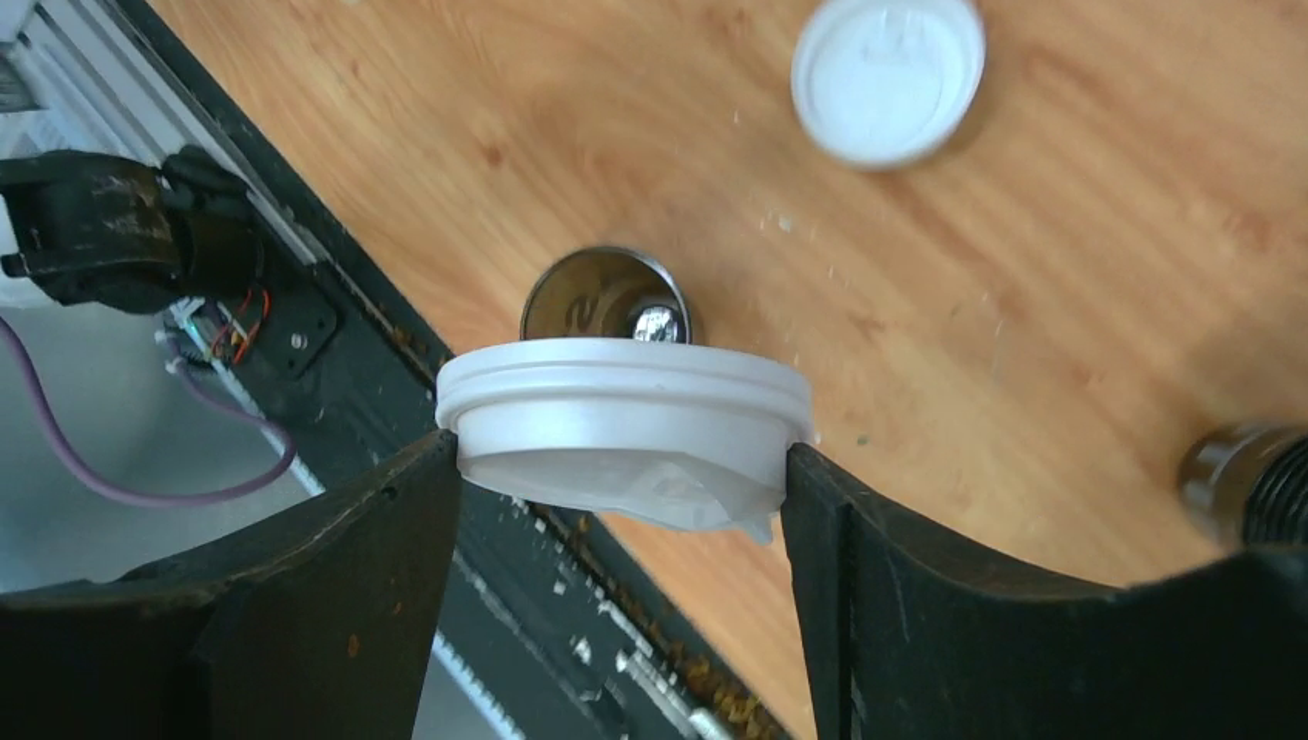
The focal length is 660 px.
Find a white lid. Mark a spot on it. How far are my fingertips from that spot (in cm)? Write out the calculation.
Where the fingertips would meet: at (620, 446), depth: about 14.9 cm
White lid: at (887, 62), depth: about 33.9 cm
Ahead = object depth - fingertip depth = 33.9 - 14.9 = 19.0 cm
Right of the fingertips: about 13.0 cm
Down from the fingertips: about -17.5 cm
Straight-line distance = sqrt(ahead^2 + right^2 + down^2) = sqrt(19.0^2 + 13.0^2 + (-17.5)^2) = 28.9 cm
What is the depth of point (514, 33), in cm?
43.1
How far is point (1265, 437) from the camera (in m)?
0.272
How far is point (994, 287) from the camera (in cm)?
35.5
